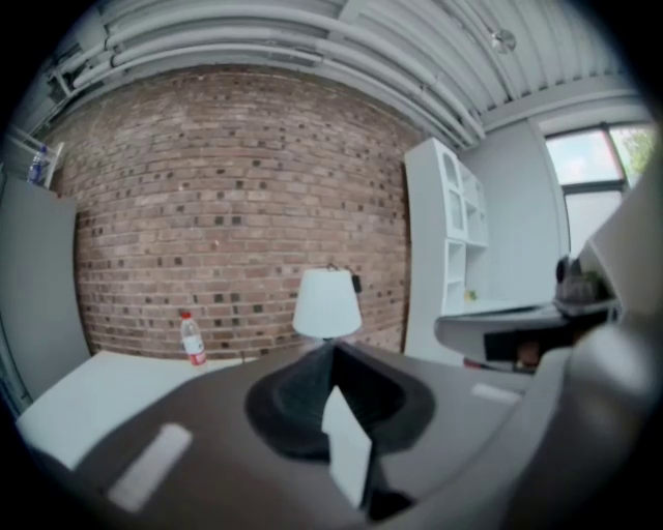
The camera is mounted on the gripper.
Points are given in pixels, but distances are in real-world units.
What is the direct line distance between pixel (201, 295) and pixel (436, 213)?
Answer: Approximately 125.6cm.
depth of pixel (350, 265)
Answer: 84.6cm from the camera.
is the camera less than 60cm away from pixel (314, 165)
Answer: no
